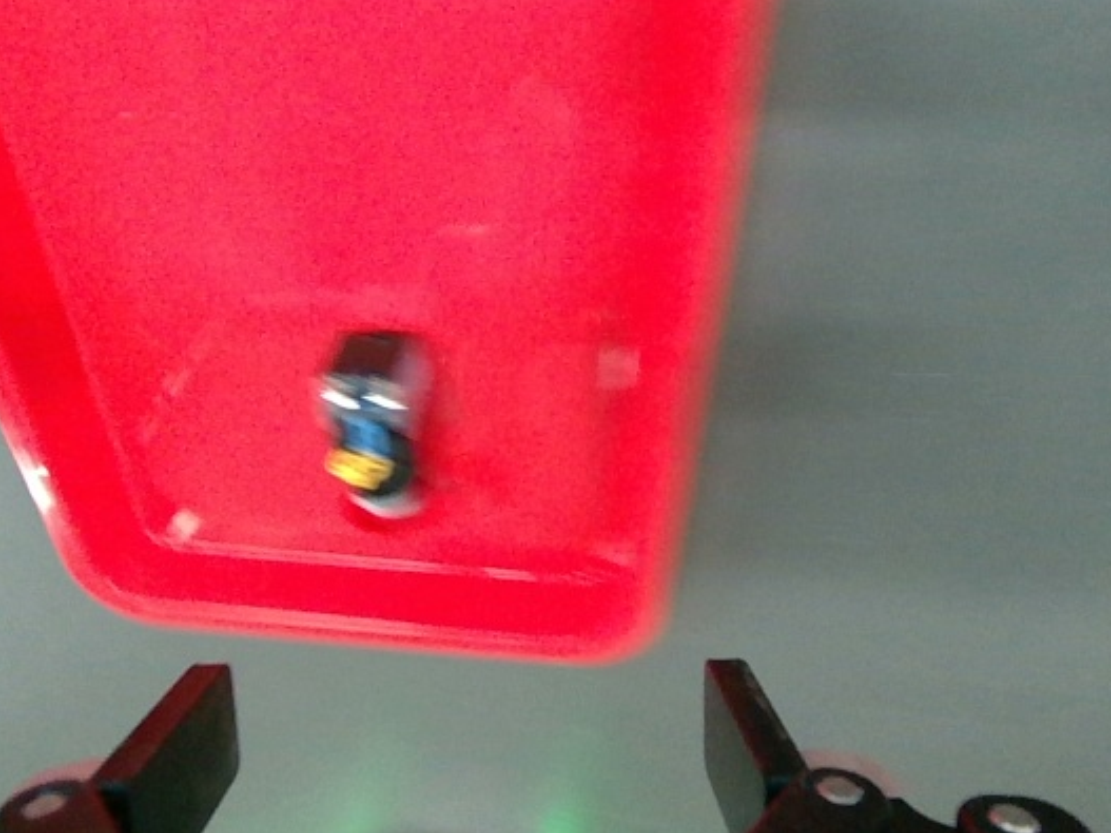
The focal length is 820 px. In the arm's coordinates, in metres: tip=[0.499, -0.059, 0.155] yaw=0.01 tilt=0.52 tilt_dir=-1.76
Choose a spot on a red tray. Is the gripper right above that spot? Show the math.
Red tray: pixel (197, 136)
Spot straight below the gripper: (541, 328)
Error right in the picture ≈ -0.113 m
Error up in the picture ≈ 0.069 m
Picture right, in the arm's axes = (cos(yaw), sin(yaw)) = (cos(0.01), sin(0.01)) = (1.000, 0.010)
Picture up, in the arm's axes = (-sin(yaw), cos(yaw)) = (-0.010, 1.000)
Move = error right × picture right + error up × picture up = -0.113 × (1.000, 0.010) + 0.069 × (-0.010, 1.000) = (-0.114, 0.068) m
Goal = tip + move = (0.499, -0.059) + (-0.114, 0.068) = (0.385, 0.009) m
Distance to move = √((-0.114)² + 0.068²) = 0.133 m
Lined up (within 0.02 m)? 0.133 ≥ 0.02, so no
